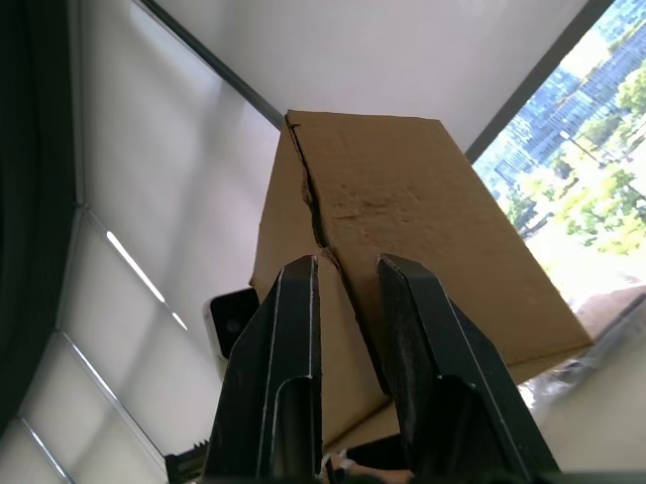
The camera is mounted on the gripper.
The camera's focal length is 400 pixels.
[request] From where this photo was taken, how far away is the surface at [280, 342]?
[reply] 6.7 centimeters
[request] Quick one: depth of the surface at [556, 404]?
[reply] 46.1 centimeters
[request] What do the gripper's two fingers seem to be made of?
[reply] They seem to be made of hard black plastic.
[request] Quick check: how far is the surface at [417, 176] from the box located at [404, 212]?
[reply] 1.8 centimeters
[request] Which has the larger distance to the camera, the surface at [491, 77] or the box located at [404, 212]?
[reply] the surface at [491, 77]
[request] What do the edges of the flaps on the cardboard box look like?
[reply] They look rough and uneven, with a dark gap running between them.
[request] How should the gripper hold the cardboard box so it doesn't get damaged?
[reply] Grip it gently but steadily, because cardboard can crush or dent if squeezed too hard.
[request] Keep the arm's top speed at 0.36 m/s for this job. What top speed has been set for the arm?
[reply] The arm's top speed is set to 0.36 m/s.
